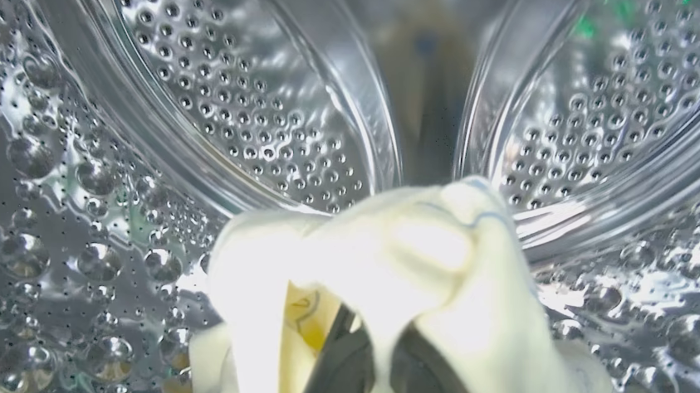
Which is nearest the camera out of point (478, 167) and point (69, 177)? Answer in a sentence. Of the two, point (478, 167) and point (69, 177), the one nearest the camera is point (69, 177).
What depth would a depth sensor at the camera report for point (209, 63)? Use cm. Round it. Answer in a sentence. From the lens, point (209, 63) is about 31 cm away.
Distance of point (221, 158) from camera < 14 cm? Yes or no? no
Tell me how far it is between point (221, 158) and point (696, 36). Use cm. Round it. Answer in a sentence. As the crow flies, point (221, 158) to point (696, 36) is 36 cm.
